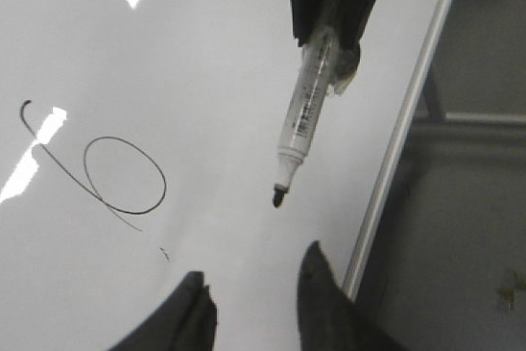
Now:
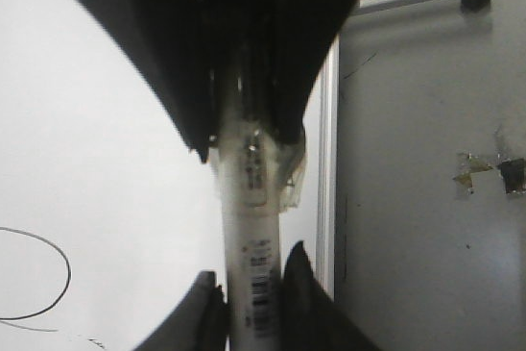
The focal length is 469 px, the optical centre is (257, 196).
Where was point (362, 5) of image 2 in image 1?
[448, 118]
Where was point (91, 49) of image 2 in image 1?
[229, 51]
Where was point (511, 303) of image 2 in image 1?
out of view
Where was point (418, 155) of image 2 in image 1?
[467, 260]
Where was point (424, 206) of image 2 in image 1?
[461, 309]
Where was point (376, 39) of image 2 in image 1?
[452, 148]
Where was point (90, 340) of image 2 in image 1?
[161, 249]
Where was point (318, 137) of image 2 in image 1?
[375, 173]
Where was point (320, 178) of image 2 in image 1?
[367, 204]
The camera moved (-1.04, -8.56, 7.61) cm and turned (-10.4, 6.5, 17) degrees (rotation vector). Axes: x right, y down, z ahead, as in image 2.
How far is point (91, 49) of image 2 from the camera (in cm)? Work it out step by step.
In image 1: (229, 51)
Lens distortion: small
Without the rotation = (229, 51) rotated by (10.4, -6.5, -17) degrees = (113, -27)
Disparity in y = -27 - 49 = -76 px
Pixels from centre = -27 - 196 = -223 px
Depth = (focal length * move down - pixels from centre * move ahead) / disparity = (469 * (-8.56) - (-223) * 7.61) / (-76) = (-4014.64 - (-1697.03)) / (-76) = -2317.61 / (-76) = 30.5 cm
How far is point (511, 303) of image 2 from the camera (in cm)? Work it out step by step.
In image 1: out of view, so can't triangulate
Depth: about 88.1 cm
